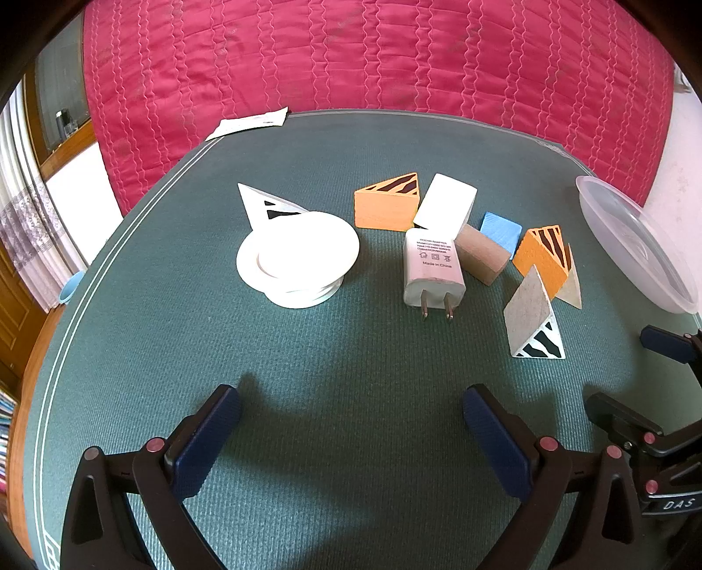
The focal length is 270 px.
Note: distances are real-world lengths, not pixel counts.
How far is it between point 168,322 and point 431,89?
577 millimetres

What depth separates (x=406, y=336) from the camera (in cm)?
13.2

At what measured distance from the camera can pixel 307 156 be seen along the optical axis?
0.27m

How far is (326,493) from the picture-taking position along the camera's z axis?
0.289ft

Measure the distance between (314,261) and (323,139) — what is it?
0.27 metres

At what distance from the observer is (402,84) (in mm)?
389

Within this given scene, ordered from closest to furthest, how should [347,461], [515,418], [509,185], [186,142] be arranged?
[515,418] → [347,461] → [509,185] → [186,142]

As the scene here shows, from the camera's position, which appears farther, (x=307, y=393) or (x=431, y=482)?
(x=307, y=393)

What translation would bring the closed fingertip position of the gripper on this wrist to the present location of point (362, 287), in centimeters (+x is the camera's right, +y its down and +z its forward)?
(0.6, -4.6, 2.0)

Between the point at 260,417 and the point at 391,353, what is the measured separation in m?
0.07

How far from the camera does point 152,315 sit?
0.460 ft

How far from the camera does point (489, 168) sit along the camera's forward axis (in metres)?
0.26

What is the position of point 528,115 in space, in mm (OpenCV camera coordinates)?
(391, -430, 392)

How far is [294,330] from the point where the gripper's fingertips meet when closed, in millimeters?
37

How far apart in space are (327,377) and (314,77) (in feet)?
1.79

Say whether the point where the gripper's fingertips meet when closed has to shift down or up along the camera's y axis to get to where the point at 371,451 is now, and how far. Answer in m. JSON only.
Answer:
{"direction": "down", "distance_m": 0.024}

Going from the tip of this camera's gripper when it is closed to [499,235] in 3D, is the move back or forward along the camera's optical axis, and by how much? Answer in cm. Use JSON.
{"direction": "forward", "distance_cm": 3.4}

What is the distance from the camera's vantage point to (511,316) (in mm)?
128

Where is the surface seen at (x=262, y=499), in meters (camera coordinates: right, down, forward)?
(-0.036, 0.077, 0.085)

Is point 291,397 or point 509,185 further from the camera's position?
point 509,185

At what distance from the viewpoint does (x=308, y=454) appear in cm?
9.8

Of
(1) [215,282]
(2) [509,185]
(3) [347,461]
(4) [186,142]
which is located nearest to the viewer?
(3) [347,461]

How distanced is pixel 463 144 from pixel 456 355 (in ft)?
1.10

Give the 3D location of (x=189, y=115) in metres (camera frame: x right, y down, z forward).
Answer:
(-0.359, -0.424, 0.398)

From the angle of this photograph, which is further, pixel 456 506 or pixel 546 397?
pixel 546 397

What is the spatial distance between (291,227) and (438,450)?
5.42 inches

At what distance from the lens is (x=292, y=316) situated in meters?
0.14
